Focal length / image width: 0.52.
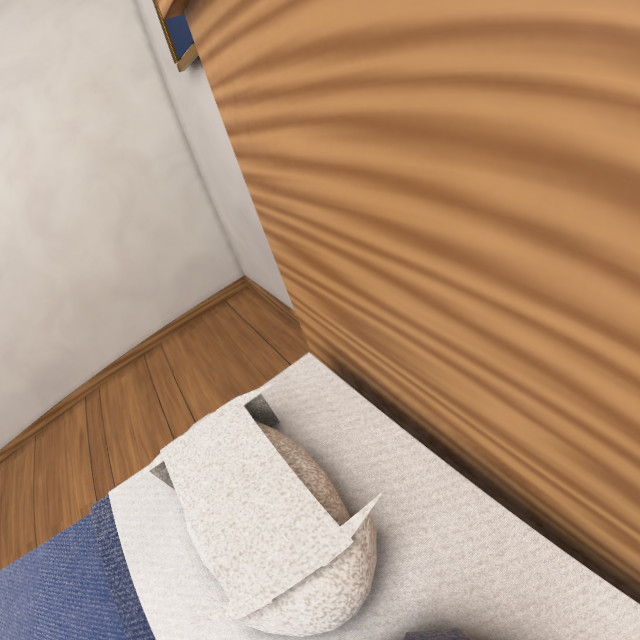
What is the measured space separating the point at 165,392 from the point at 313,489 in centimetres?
148.1

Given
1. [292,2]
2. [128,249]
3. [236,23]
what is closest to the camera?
[292,2]

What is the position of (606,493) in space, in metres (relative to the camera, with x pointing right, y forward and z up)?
(0.295, 0.217, -0.179)

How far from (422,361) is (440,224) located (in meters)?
0.20

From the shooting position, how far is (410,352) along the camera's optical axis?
415mm

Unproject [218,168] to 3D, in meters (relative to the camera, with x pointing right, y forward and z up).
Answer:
(-0.488, 1.433, 0.729)

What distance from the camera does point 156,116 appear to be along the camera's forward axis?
4.627 feet

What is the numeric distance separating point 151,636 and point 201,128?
1.74m

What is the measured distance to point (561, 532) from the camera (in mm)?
310

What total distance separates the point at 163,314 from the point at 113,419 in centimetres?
72.1

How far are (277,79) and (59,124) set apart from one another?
1.69 m

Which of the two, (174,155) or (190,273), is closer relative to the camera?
(174,155)

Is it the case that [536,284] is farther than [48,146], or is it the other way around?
[48,146]

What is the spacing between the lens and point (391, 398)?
1.811ft

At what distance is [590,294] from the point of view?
169mm

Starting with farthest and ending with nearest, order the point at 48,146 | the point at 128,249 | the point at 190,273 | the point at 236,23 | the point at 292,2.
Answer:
the point at 190,273 > the point at 128,249 > the point at 48,146 > the point at 236,23 > the point at 292,2

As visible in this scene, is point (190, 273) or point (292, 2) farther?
point (190, 273)

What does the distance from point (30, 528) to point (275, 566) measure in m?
1.87

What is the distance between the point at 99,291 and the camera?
1618mm

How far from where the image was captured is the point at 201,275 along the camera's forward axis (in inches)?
77.94

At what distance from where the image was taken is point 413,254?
1.003ft

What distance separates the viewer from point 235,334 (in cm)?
182.2

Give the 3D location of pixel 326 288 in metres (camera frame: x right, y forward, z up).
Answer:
(0.010, 0.516, 0.049)
